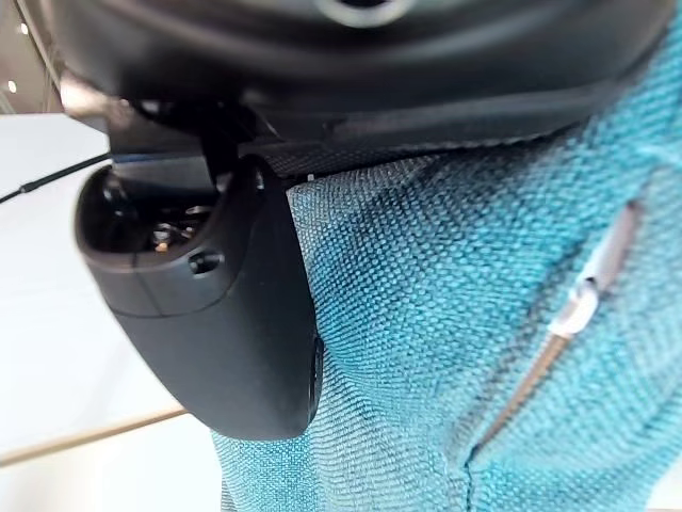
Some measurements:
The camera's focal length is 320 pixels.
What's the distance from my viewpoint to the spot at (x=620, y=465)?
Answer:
Approximately 61 millimetres.
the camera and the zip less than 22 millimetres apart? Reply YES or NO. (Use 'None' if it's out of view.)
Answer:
NO.
